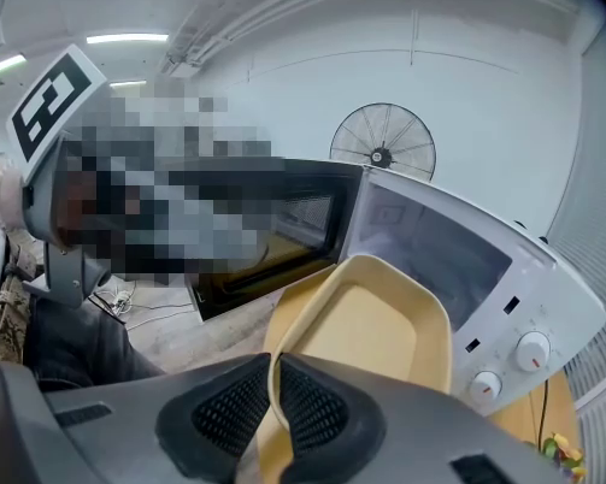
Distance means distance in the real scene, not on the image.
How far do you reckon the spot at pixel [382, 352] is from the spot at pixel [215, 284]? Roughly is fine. approx 23 centimeters
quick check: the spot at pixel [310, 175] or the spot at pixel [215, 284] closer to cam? The spot at pixel [215, 284].
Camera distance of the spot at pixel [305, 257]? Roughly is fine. Approximately 41 centimeters.
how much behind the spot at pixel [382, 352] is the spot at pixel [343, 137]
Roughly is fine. 140 centimeters, approximately.
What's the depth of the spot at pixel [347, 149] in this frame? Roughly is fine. 153 centimeters, roughly.
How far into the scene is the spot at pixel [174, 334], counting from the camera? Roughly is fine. Around 83 centimeters.
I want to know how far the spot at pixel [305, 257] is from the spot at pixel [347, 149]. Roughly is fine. Roughly 146 centimeters.
